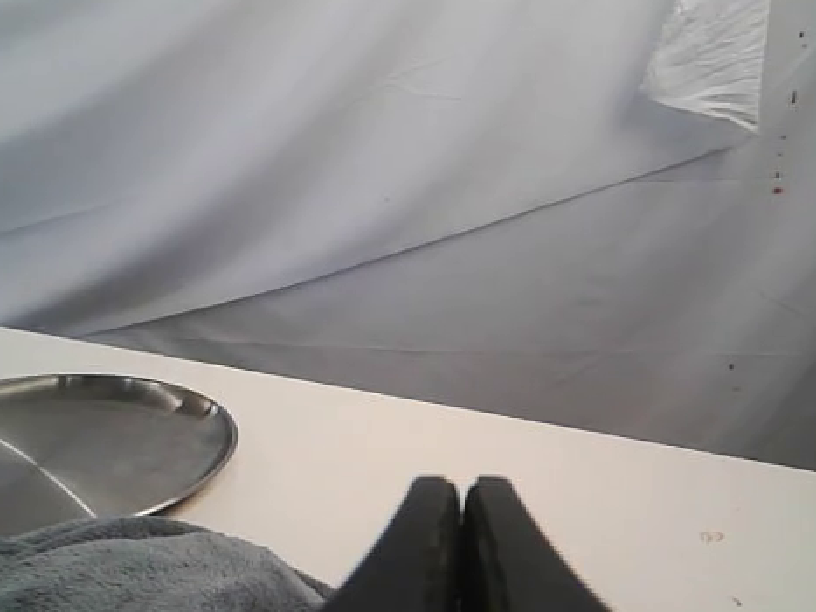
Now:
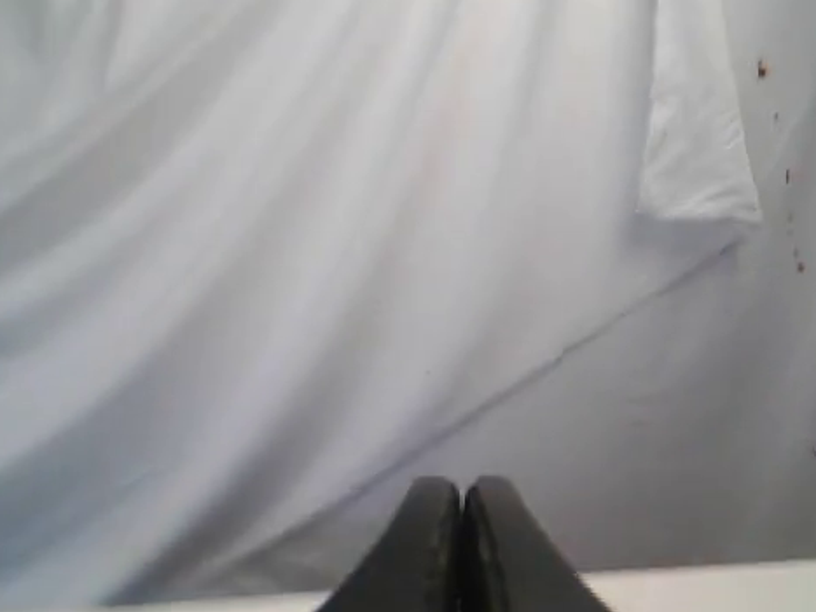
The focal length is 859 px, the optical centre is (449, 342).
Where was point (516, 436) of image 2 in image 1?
[454, 279]
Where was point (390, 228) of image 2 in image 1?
[388, 29]
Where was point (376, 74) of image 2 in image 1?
out of view
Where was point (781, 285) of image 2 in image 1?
[752, 204]
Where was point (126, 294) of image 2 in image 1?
[90, 17]
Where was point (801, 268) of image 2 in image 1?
[778, 191]
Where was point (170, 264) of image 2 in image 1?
out of view
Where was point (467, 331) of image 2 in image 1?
[437, 162]
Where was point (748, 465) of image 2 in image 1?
[662, 366]
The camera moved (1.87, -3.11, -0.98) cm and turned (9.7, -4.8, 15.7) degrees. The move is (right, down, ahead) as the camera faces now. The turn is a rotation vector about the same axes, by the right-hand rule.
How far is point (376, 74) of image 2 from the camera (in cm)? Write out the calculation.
In image 1: out of view, so can't triangulate
Estimated depth ≈ 116.8 cm
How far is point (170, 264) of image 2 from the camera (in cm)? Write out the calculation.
In image 1: out of view, so can't triangulate
Estimated depth ≈ 127.6 cm
